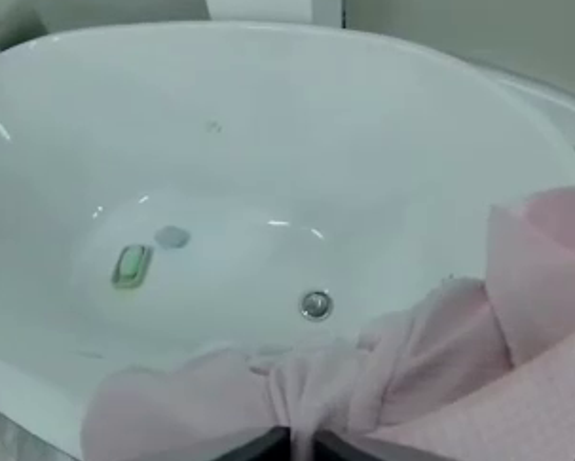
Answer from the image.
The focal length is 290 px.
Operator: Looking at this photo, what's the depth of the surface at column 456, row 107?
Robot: ~15 inches
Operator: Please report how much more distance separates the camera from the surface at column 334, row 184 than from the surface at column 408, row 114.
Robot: ~6 inches
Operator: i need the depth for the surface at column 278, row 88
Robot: ~21 inches
